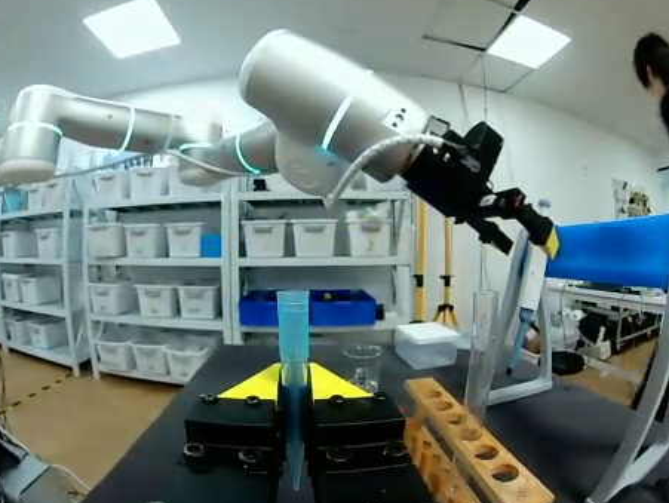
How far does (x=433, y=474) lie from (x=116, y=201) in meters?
2.37

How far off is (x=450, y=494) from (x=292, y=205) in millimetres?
2226

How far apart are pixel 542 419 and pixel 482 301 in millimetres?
302

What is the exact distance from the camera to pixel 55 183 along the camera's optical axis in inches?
68.94

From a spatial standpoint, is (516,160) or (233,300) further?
(516,160)

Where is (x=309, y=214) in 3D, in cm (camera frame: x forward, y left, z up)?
(235.5, 18.9, 28.1)

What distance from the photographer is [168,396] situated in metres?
1.74

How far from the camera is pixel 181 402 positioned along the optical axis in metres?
0.41

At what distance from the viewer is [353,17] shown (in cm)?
175.7

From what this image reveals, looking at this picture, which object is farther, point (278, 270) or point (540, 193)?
point (540, 193)

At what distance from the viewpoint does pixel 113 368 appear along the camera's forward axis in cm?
178.7

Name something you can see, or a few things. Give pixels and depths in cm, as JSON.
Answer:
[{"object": "rack", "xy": [476, 463], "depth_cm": 17.3}]

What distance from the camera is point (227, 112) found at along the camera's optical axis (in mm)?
2412

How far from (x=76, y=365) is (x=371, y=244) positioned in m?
2.49

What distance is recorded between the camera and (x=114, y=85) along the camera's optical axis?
6.977ft

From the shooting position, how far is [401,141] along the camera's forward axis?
10.27 inches

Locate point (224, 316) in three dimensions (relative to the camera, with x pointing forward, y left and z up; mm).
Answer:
(1892, 698, -421)

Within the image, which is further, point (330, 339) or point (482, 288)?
point (482, 288)
